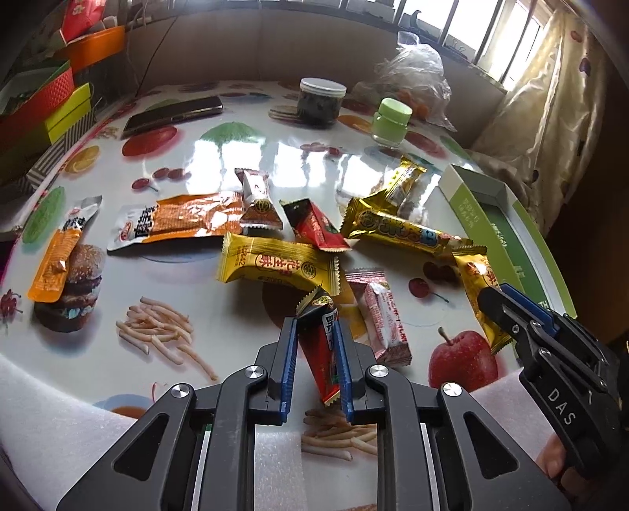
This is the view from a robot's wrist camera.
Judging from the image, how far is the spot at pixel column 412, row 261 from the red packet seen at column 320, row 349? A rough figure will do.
~0.13 m
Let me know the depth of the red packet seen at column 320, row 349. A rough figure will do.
That's 0.11 m.
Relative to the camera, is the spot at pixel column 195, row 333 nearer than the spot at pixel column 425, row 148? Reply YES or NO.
YES
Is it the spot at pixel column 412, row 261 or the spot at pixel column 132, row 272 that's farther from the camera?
The spot at pixel column 412, row 261 is deeper.
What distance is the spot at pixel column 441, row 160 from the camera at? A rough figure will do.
0.34 m from the camera.
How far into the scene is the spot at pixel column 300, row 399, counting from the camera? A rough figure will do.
The camera is 0.13 m from the spot at pixel column 300, row 399.
